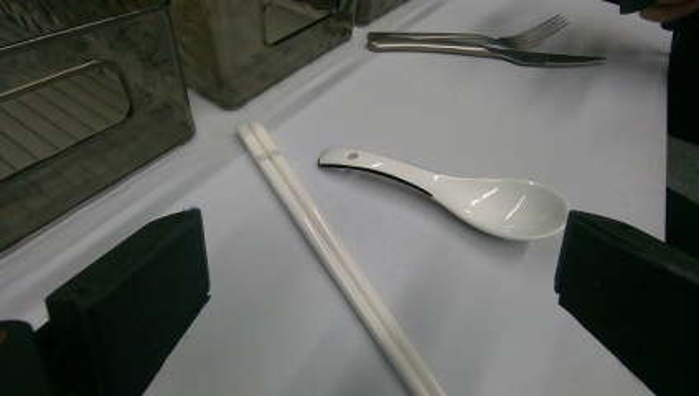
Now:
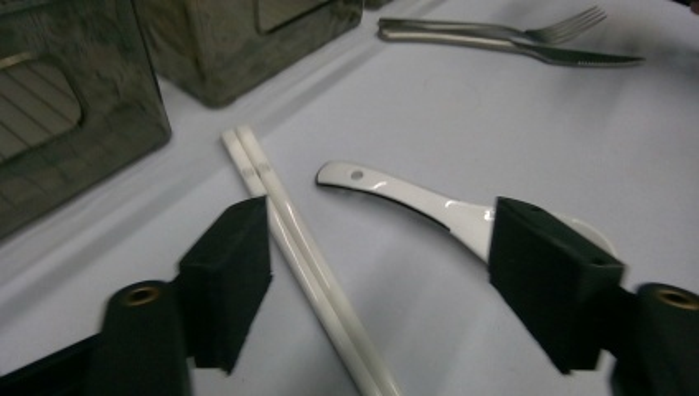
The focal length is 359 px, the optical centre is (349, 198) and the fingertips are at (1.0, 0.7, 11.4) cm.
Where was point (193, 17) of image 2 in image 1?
[213, 33]
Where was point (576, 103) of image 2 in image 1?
[548, 97]
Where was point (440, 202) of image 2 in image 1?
[429, 176]
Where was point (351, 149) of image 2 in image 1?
[348, 137]
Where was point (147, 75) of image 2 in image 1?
[178, 80]
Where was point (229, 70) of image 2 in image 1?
[242, 77]
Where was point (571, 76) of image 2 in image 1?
[541, 75]
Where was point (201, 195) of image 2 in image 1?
[223, 177]
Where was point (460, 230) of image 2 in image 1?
[445, 197]
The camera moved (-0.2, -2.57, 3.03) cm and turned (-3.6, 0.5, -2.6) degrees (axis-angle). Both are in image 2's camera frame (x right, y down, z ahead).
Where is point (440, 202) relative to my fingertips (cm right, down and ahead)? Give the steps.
Same point in image 1: (429, 176)
Lens distortion: small
Without the rotation = (429, 176) rotated by (3.6, -0.5, 2.6) degrees = (428, 157)
Shift in y = 157 - 202 = -45 px
Pixels from centre = 157 - 198 = -41 px
Depth = (focal length * move down - pixels from centre * move ahead) / shift = (359 * (-2.57) - (-41) * 3.03) / (-45) = (-922.63 - (-124.23)) / (-45) = -798.4 / (-45) = 17.7 cm
Right of the camera = (x - centre x) * depth / focal length = (440 - 349) * 17.7 / 359 = 4.5 cm
Down from the camera = (y - centre y) * depth / focal length = (202 - 198) * 17.7 / 359 = 0.2 cm
Offset = (right, down, depth) - fingertips = (4.5, 0.2, 17.7) - (1.0, 0.7, 11.4) = (3.5, -0.5, 6.3) cm
If I closed now, would that point be between the fingertips? no
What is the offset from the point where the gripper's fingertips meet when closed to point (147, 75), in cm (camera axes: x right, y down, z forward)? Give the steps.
Same point in image 1: (178, 80)
Lens distortion: small
Without the rotation = (178, 80) rotated by (3.6, -0.5, 2.6) degrees = (176, 46)
Shift in x = 176 - 147 = 29 px
Pixels from centre = 176 - 349 = -173 px
Depth = (focal length * move right - pixels from centre * move ahead) / shift = (359 * (-0.2) - (-173) * 3.03) / 29 = (-71.8 - (-524.19)) / 29 = 452.39 / 29 = 15.6 cm
Right of the camera = (x - centre x) * depth / focal length = (147 - 349) * 15.6 / 359 = -8.8 cm
Down from the camera = (y - centre y) * depth / focal length = (75 - 198) * 15.6 / 359 = -5.3 cm
Offset = (right, down, depth) - fingertips = (-8.8, -5.3, 15.6) - (1.0, 0.7, 11.4) = (-9.8, -6.0, 4.2) cm
If I closed now, would that point be between the fingertips? no
